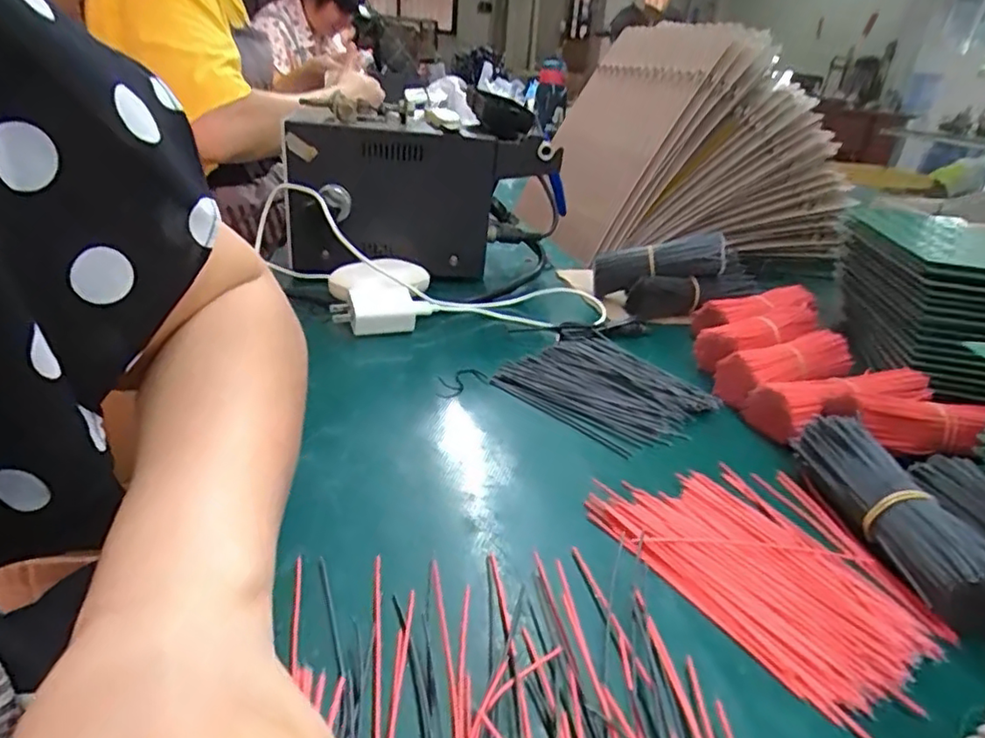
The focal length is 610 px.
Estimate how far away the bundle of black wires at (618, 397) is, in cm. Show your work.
Edge pixels: (491, 376), (718, 407)
Real size ~ 15.9 cm
Size in pixels = sqrt((718 - 491)**2 + (407 - 376)**2) = 229 px
Depth = focal length * real size / size in pixels = 610 * 15.9 / 229 = 42.4 cm
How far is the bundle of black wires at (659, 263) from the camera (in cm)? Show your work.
Edge pixels: (592, 276), (726, 251)
Real size ~ 12.6 cm
Size in pixels = sqrt((726 - 592)**2 + (276 - 251)**2) = 136 px
Depth = focal length * real size / size in pixels = 610 * 12.6 / 136 = 56.5 cm
